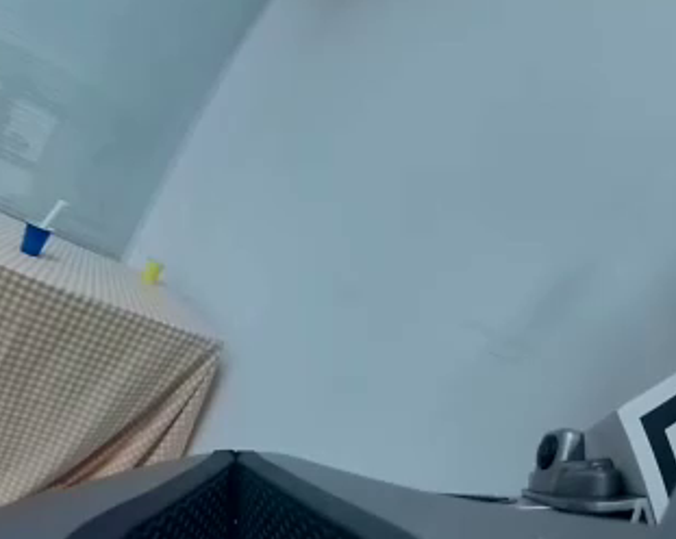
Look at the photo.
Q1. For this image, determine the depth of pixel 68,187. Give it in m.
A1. Estimated at 0.901 metres.

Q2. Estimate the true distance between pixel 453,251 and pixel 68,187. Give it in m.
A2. Best guess: 1.218 metres.

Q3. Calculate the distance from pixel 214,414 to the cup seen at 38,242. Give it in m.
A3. About 0.645 metres apart.

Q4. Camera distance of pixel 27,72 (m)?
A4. I'd say 0.713 metres.

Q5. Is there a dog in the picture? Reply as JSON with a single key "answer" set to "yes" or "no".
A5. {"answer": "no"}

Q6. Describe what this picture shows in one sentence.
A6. A tilted view shows a table with a checkered cloth holding a blue cup with a white object in it and a small yellow item, against a plain pale wall, with dark gripper parts along the bottom edge.

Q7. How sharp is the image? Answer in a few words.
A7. Soft and somewhat blurry

